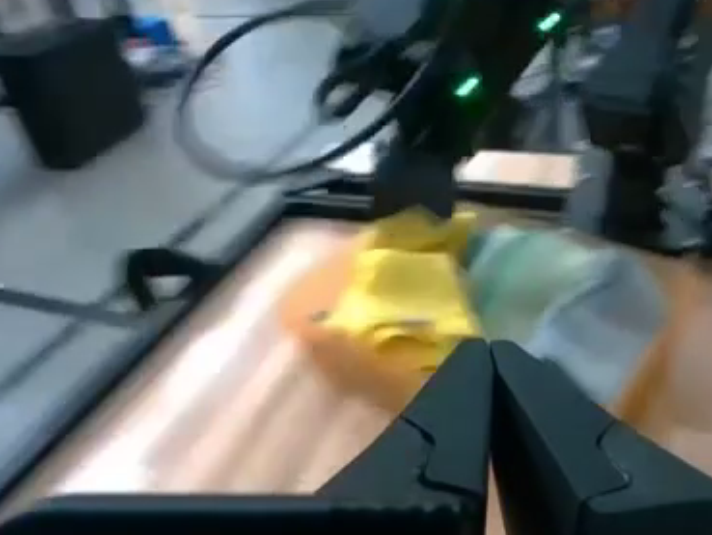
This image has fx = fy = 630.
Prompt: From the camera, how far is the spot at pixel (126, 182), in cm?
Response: About 312.0 cm.

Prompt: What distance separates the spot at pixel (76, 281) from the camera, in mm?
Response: Around 2439 mm.

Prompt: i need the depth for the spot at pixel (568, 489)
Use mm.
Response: Depth: 60 mm.

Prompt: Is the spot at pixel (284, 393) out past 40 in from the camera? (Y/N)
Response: N.

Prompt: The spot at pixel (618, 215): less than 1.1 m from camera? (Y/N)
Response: Y.

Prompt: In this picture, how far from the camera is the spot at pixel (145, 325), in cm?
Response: The depth is 57.4 cm.

